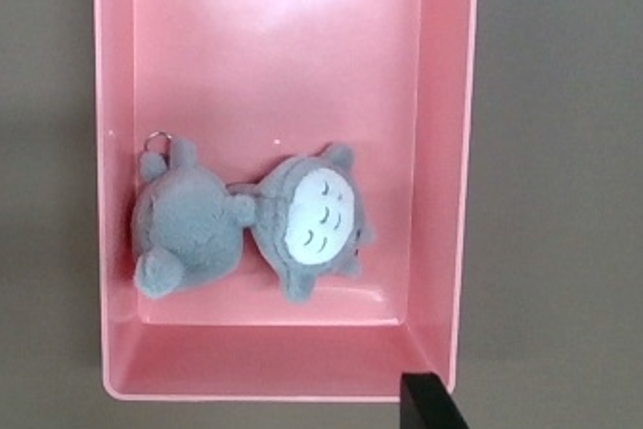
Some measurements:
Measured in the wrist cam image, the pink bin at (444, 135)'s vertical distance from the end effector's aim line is 0.3 in up.
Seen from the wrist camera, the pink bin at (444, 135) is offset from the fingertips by 6.4 in to the right.
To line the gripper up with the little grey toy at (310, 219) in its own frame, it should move 2.8 in to the right and 2.0 in down.
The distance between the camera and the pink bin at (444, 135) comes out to 20.2 in.
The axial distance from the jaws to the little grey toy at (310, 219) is 13.6 in.
